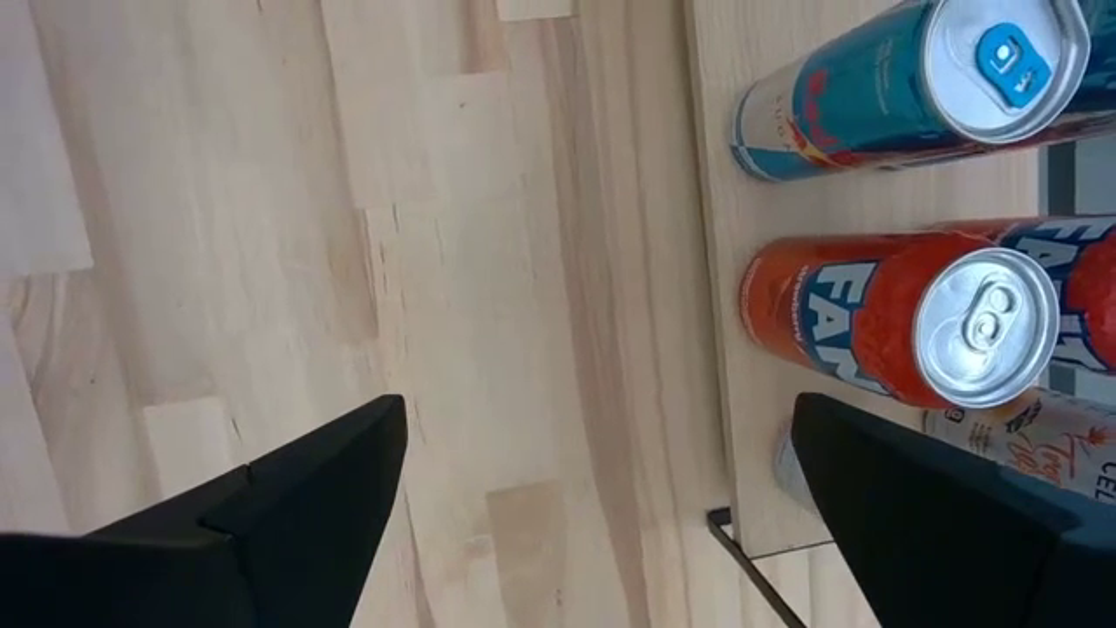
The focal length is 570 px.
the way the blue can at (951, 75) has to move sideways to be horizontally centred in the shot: left.
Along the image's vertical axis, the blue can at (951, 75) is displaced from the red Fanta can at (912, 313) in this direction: up.
